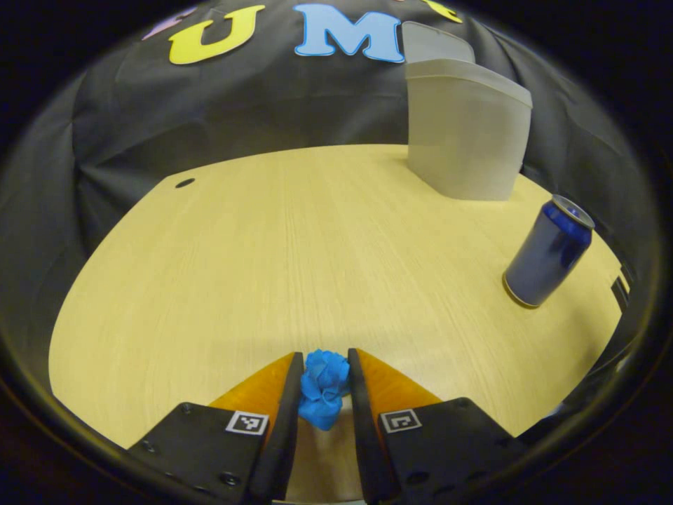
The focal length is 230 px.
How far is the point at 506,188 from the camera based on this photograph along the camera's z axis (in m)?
0.287

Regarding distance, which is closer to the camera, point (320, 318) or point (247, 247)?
point (320, 318)

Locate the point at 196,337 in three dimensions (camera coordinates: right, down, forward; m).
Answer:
(-0.118, 0.082, 0.152)

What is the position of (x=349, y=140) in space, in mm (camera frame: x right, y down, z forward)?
(41, -349, 548)

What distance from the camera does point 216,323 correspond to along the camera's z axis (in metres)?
0.164

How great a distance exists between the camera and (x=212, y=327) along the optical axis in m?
0.160

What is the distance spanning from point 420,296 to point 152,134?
0.726 m

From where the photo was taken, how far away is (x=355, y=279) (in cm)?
19.9

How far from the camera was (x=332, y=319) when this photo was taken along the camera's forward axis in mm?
168

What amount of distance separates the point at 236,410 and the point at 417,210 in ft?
0.991

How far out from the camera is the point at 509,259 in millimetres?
208

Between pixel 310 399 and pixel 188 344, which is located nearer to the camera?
pixel 310 399

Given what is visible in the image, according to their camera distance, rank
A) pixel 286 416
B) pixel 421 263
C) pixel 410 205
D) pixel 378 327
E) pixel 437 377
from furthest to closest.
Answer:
pixel 410 205
pixel 421 263
pixel 378 327
pixel 437 377
pixel 286 416

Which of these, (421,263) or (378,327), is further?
(421,263)

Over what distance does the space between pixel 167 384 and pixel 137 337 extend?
7.5 cm

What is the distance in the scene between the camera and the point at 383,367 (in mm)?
100

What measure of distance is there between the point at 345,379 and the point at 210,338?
0.122m

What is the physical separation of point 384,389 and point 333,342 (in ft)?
0.252

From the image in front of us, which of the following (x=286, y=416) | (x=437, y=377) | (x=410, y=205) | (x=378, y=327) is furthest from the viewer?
(x=410, y=205)

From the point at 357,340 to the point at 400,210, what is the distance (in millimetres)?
202

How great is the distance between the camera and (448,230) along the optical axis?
251 mm

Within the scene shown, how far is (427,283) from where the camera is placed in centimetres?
19.2

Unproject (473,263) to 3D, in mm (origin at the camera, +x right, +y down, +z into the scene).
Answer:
(147, 12, 208)
